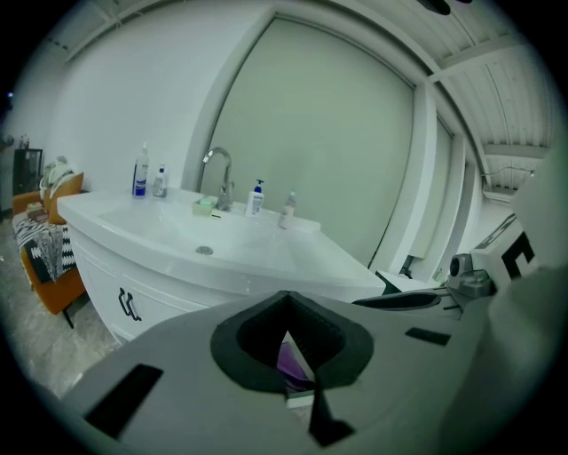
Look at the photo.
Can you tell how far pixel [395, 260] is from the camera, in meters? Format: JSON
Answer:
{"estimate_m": 0.958}
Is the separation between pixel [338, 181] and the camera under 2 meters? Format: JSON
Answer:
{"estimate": true}
